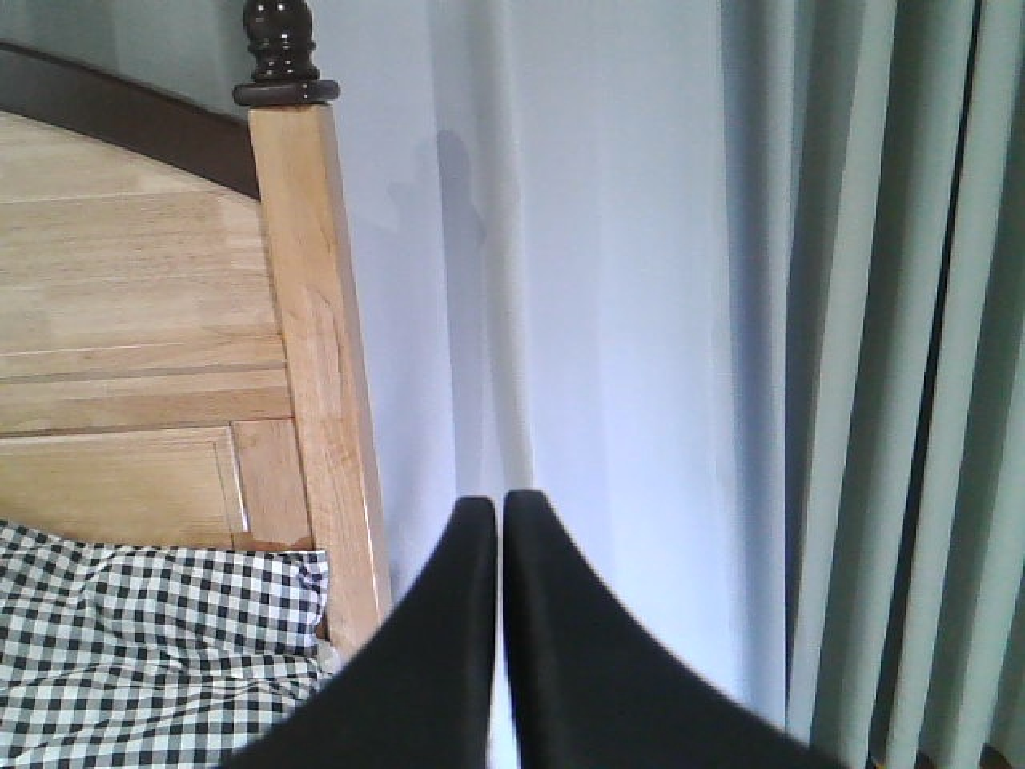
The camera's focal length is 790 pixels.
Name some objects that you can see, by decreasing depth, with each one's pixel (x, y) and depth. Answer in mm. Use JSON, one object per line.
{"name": "white curtain", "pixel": [562, 292], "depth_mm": 849}
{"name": "wooden bed frame", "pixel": [181, 354], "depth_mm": 779}
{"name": "black white checkered bedding", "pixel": [111, 656], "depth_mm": 742}

